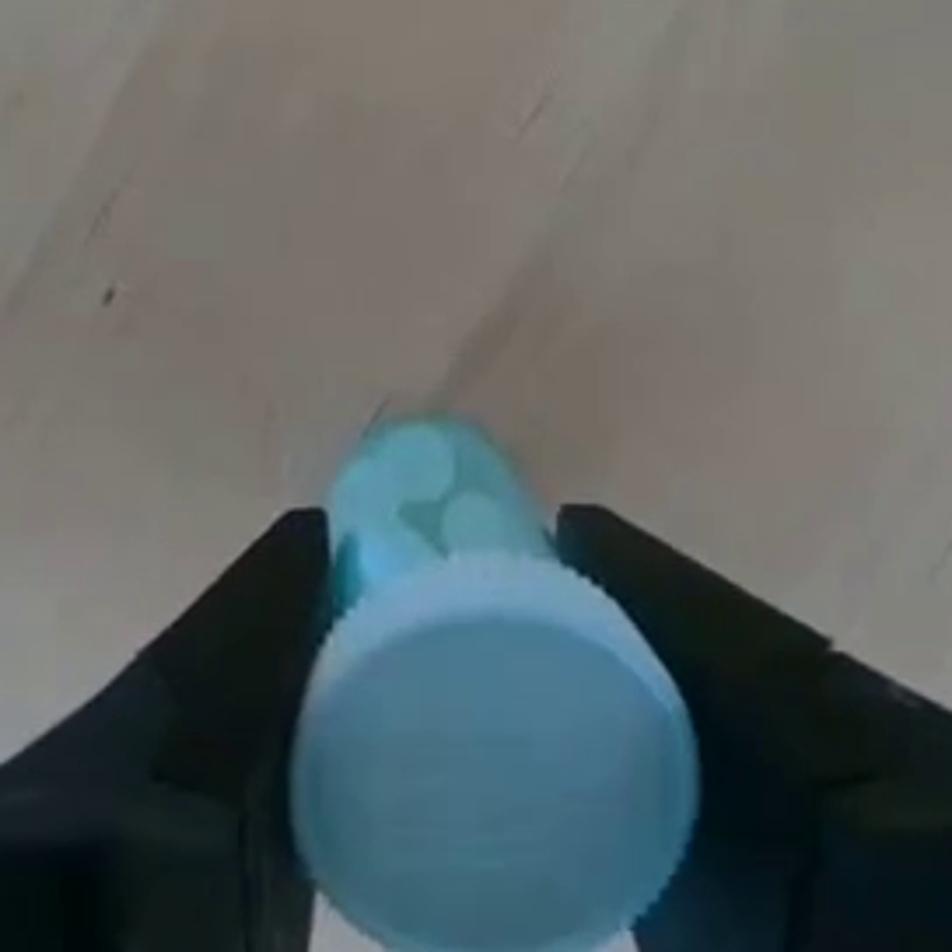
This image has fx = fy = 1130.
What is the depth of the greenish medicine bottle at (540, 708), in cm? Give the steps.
Real size: about 2.3 cm
Opposite edges: (313, 675), (691, 730)
Size in pixels = sqrt((691 - 313)^2 + (730 - 675)^2) = 382 px
Distance from the camera = focal length * real size / size in pixels = 1130 * 2.3 / 382 = 6.8 cm
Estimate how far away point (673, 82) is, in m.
0.12
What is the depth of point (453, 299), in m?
0.12
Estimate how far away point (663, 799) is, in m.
0.07
